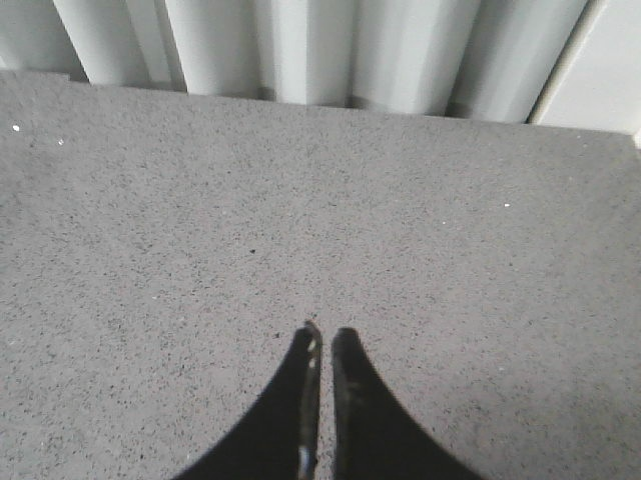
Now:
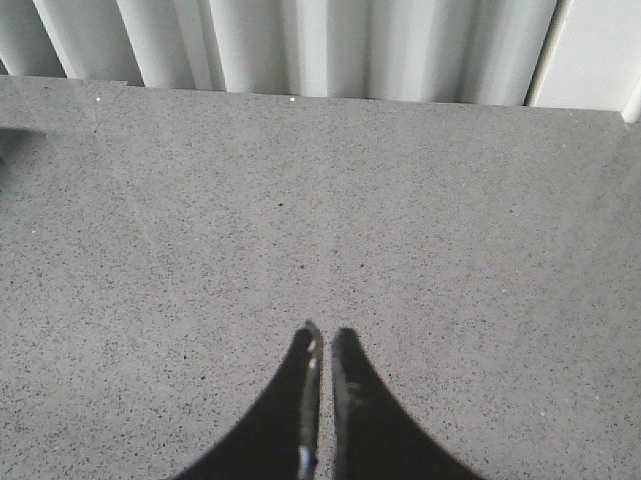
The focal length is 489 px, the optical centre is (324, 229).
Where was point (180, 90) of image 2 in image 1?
[133, 89]
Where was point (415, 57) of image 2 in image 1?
[409, 66]
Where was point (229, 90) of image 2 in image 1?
[191, 91]
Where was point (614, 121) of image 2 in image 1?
[625, 146]
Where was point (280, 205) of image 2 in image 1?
[253, 251]
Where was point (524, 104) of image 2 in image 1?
[527, 121]
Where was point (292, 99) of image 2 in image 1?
[266, 106]
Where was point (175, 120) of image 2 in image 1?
[127, 131]
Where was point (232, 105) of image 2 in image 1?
[196, 112]
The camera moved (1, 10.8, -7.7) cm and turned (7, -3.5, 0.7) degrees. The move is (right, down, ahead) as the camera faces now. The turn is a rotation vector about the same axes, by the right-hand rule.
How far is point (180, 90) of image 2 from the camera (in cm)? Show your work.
Same point in image 1: (133, 89)
Lens distortion: small
With the camera's turn undone = (133, 89) rotated by (-7, 3.5, -0.7) degrees = (170, 156)
Parallax in y = 156 - 90 = 66 px
Pixels from centre = 156 - 229 = -73 px
Depth = (focal length * move down - pixels from centre * move ahead) / parallax = (489 * 10.8 - (-73) * (-7.7)) / 66 = (5281.2 - 562.1) / 66 = 4719.1 / 66 = 71.5 cm
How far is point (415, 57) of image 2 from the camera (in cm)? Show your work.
Same point in image 1: (409, 66)
Lens distortion: small
With the camera's turn undone = (409, 66) rotated by (-7, 3.5, -0.7) degrees = (435, 127)
Parallax in y = 127 - 57 = 70 px
Pixels from centre = 127 - 229 = -102 px
Depth = (focal length * move down - pixels from centre * move ahead) / parallax = (489 * 10.8 - (-102) * (-7.7)) / 70 = (5281.2 - 785.4) / 70 = 4495.8 / 70 = 64.2 cm
